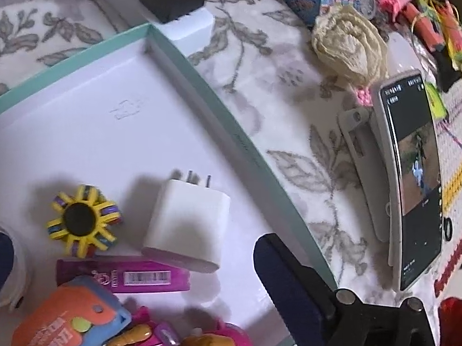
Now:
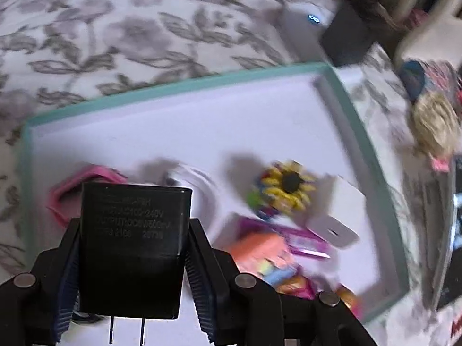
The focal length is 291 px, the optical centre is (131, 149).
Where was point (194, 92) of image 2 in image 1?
out of view
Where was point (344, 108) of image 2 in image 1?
[185, 74]
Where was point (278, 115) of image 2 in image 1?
[93, 114]
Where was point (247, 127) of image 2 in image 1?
[54, 143]
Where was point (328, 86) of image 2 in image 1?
[160, 51]
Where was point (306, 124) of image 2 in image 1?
[135, 113]
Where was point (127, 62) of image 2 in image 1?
out of view
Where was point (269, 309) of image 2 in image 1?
on the gripper
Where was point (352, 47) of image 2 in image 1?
out of view
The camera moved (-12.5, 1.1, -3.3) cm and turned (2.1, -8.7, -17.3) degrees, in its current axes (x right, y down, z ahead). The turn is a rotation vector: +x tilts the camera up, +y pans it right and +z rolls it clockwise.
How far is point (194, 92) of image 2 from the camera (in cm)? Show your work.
Match in image 1: out of view, so can't triangulate
Depth by eye: about 24.4 cm
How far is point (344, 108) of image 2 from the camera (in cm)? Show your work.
Match in image 1: (185, 74)
Lens distortion: too large to triangulate
Depth by eye: about 22.2 cm
